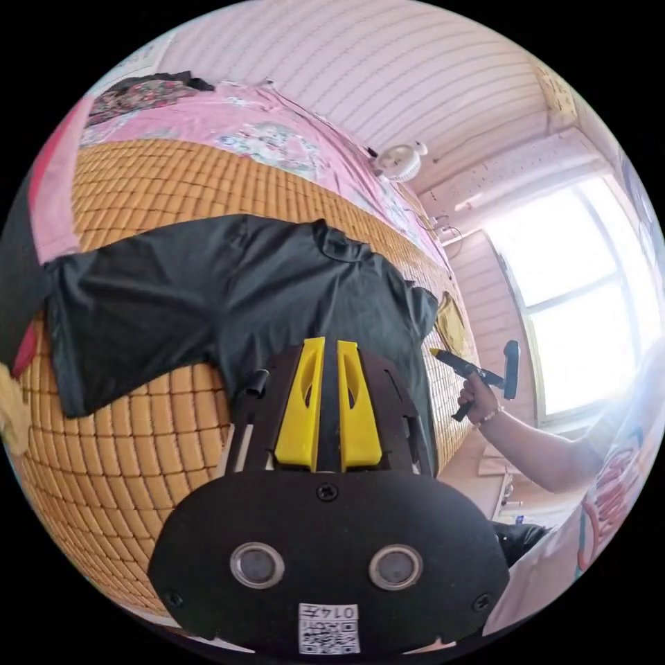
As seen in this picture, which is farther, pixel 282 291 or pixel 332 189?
pixel 332 189

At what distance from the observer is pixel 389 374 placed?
9.4 centimetres

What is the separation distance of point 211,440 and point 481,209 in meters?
1.976

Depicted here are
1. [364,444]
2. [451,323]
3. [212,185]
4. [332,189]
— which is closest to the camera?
[364,444]

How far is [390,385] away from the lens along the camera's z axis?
8.8 cm

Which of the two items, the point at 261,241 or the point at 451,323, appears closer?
the point at 261,241

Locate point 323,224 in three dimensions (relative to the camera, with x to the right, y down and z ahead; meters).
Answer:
(-0.023, -0.208, 0.318)

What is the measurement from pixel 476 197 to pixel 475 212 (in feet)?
0.554

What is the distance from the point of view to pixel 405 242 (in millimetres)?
653

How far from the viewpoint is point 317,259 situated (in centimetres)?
31.7

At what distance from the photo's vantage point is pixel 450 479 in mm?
1202

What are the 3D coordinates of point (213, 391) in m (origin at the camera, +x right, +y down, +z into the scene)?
(-0.124, 0.052, 0.170)

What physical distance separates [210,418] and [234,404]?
28 millimetres

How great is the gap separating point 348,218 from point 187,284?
16.17 inches

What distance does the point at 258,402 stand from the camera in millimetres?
77

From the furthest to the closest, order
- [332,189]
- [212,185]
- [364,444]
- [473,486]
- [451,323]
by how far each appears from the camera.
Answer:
[473,486] > [451,323] > [332,189] > [212,185] > [364,444]

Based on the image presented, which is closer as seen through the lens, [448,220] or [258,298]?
[258,298]

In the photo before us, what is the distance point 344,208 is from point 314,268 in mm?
271

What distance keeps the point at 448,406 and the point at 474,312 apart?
125.3cm

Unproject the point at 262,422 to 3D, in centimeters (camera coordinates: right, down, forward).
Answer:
(-2.9, 3.2, 6.9)

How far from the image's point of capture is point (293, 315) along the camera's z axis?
0.260 meters

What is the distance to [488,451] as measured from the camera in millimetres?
1155

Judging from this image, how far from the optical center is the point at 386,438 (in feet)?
0.215
